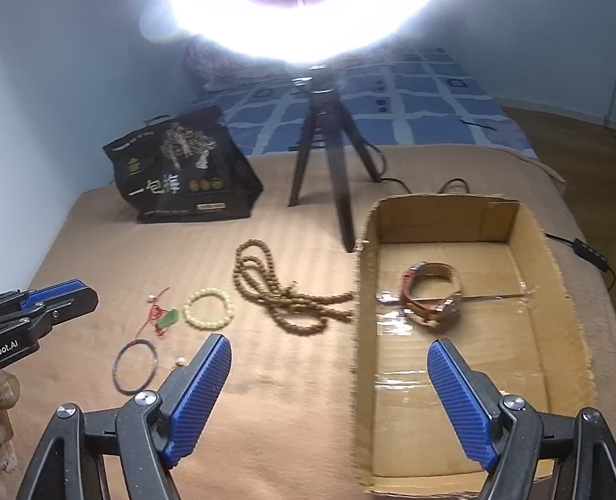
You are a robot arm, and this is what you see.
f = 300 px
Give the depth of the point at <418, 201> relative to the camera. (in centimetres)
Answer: 29 centimetres
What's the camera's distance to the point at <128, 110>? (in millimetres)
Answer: 728 millimetres
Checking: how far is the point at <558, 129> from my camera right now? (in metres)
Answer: 1.06 metres
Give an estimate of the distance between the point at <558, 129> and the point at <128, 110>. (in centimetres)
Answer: 184 centimetres
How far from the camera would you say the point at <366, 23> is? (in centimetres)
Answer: 20 centimetres
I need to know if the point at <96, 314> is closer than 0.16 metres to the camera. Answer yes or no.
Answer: no
